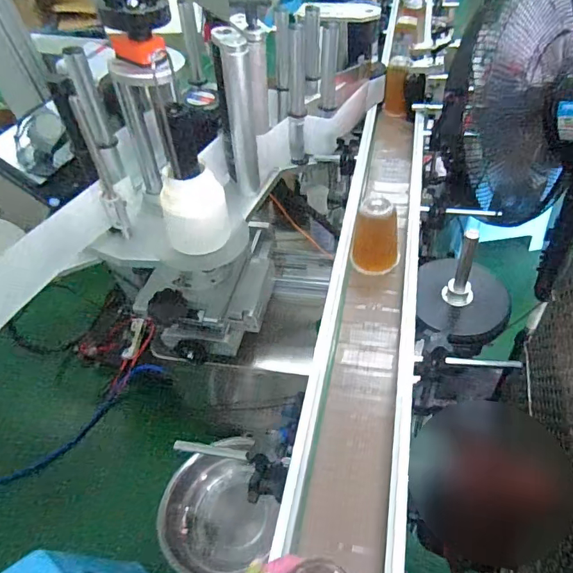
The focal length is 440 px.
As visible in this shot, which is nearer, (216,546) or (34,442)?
(216,546)

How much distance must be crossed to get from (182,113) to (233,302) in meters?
0.491

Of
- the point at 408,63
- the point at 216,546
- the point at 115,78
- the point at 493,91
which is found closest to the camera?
the point at 115,78

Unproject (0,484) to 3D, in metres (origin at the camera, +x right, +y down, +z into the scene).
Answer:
(-0.990, 0.698, 1.689)

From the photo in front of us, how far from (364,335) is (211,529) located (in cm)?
105.0

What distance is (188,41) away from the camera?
2.993 feet

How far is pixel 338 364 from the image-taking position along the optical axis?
2.172ft

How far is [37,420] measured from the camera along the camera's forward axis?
1780 millimetres

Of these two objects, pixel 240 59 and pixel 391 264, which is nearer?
pixel 240 59

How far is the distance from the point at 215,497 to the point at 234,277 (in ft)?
2.624

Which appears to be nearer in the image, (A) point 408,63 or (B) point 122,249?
(B) point 122,249

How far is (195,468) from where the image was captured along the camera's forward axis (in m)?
1.436

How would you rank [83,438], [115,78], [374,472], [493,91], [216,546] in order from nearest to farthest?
[374,472]
[115,78]
[493,91]
[216,546]
[83,438]

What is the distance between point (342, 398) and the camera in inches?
24.32

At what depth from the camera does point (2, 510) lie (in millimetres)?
1653

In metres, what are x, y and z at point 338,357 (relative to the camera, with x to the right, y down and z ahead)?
(0.082, 0.109, 0.672)

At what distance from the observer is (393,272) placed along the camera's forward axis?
2.487 feet

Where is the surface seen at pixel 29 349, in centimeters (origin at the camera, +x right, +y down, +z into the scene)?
(-92.2, 23.1, 174.3)

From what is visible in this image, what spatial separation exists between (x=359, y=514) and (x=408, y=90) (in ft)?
3.047

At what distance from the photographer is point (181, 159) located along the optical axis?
2.156 ft

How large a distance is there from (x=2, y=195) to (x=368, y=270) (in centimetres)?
86.8

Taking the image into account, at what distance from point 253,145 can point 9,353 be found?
133.6 cm

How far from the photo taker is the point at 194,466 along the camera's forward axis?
4.712ft
